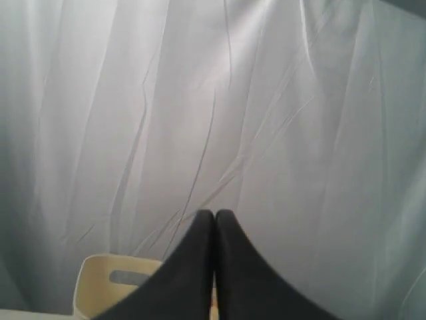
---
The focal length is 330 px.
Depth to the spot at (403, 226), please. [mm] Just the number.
975
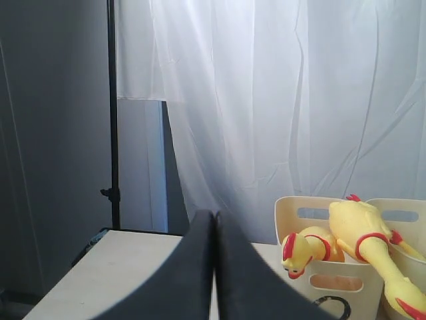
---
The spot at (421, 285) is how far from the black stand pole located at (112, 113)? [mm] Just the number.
803
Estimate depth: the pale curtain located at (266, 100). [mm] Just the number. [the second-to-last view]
885
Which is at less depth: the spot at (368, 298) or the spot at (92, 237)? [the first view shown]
spot at (92, 237)
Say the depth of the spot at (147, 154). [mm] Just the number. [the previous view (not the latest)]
819
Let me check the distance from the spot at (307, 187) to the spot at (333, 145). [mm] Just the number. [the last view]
139
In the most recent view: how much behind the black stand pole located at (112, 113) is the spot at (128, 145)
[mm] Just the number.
300
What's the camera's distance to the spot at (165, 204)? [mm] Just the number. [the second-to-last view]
833
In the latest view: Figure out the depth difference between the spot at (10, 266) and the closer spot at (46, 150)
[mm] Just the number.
250
